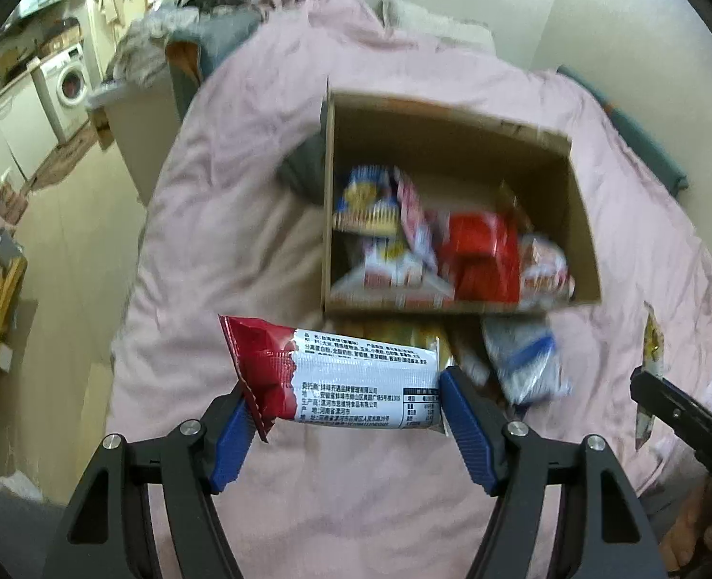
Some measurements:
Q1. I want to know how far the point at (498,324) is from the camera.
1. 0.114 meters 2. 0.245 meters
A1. 2

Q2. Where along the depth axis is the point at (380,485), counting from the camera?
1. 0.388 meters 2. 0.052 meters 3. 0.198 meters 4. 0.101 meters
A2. 3

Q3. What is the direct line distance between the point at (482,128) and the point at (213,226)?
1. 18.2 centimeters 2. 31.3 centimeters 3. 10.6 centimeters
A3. 2

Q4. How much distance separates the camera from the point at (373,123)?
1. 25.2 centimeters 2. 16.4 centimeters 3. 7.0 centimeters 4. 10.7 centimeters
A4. 1

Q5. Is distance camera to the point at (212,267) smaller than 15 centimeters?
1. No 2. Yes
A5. 1

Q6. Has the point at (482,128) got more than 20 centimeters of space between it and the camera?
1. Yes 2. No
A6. 1

